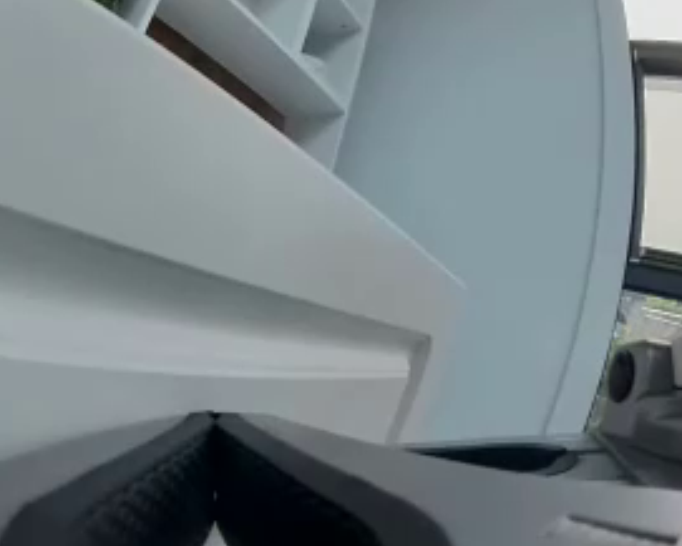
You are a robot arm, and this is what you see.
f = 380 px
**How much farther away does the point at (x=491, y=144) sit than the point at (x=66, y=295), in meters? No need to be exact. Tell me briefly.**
1.2 m farther.

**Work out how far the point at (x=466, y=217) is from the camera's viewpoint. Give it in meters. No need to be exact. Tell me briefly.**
About 1.3 m.

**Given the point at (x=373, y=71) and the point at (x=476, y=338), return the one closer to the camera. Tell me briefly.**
That would be the point at (x=476, y=338).

